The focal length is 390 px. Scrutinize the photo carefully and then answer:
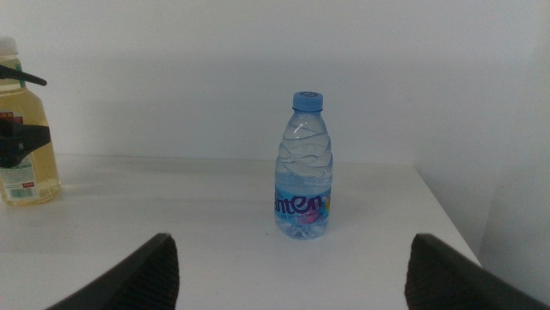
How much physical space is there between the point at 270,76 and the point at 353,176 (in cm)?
20.9

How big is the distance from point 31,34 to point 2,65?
191mm

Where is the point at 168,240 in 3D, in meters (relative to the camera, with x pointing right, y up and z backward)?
(-0.030, -0.024, -0.110)

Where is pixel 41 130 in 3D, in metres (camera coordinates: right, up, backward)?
(-0.287, 0.029, -0.481)

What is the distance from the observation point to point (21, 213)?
49.9 centimetres

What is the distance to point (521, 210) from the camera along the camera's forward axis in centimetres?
61.0

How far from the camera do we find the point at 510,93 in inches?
24.35

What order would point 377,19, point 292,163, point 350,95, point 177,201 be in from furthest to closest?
point 350,95 → point 377,19 → point 177,201 → point 292,163

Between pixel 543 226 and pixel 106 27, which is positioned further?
pixel 106 27

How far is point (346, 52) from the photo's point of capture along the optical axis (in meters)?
0.605

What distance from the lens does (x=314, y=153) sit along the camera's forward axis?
426 mm

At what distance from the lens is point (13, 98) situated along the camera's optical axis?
1.530 feet

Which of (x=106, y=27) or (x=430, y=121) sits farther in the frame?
(x=430, y=121)

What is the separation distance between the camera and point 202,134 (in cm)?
66.8

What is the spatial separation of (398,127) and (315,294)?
0.368 meters

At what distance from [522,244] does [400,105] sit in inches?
11.16

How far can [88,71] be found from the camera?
2.071 feet

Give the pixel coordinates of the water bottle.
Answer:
[302,168]
